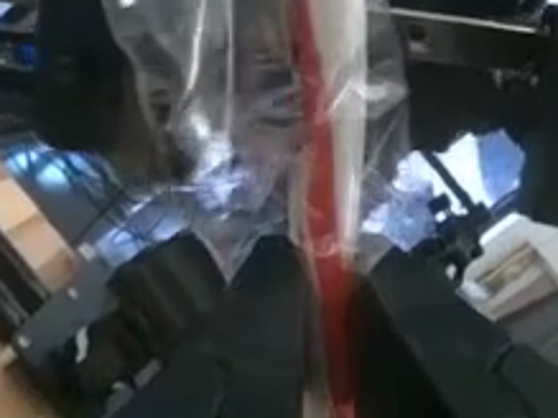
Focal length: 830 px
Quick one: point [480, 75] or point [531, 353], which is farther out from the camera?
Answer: Point [480, 75]
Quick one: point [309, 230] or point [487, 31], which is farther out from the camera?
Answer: Point [487, 31]
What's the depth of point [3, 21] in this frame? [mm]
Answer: 172 millimeters
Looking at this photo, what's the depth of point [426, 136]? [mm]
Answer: 181 millimeters
